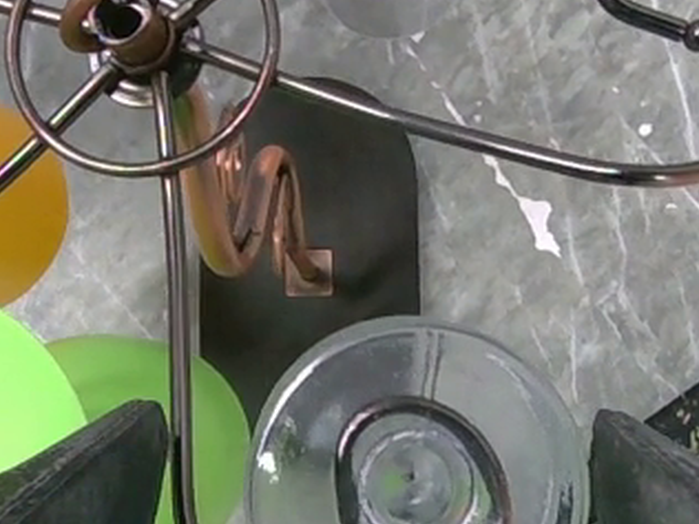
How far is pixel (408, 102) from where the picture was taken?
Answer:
50.4 centimetres.
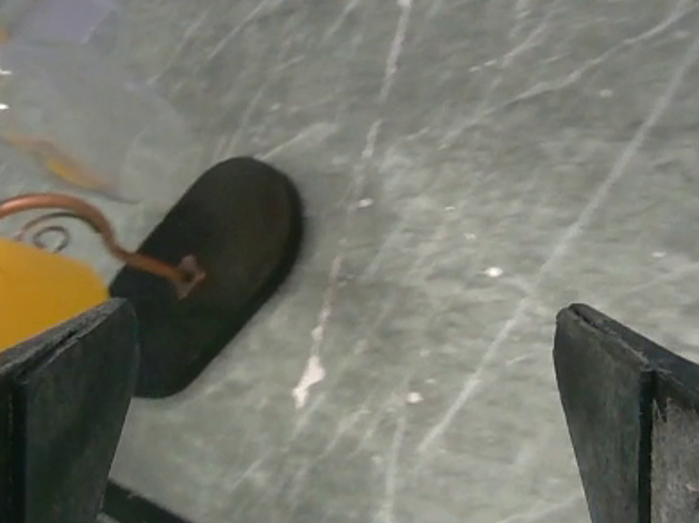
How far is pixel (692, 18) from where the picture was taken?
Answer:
40.7 centimetres.
